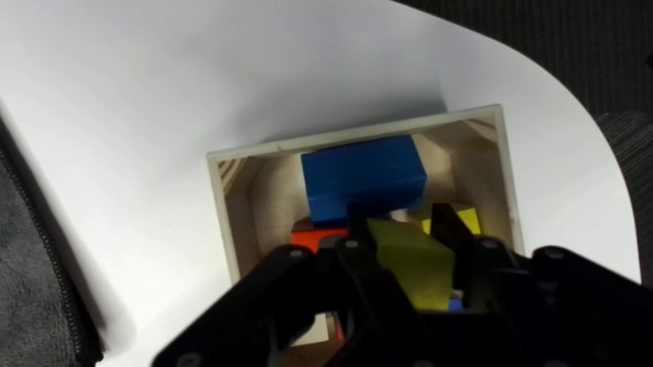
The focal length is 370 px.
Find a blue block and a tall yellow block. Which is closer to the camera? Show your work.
Blue block: at (362, 173), depth ~ 18.8 cm
Tall yellow block: at (418, 262), depth ~ 13.7 cm
Comparison: 13.7 < 18.8
Closer: tall yellow block
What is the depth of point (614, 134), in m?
1.029
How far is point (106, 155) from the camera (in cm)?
22.0
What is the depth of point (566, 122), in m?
0.232
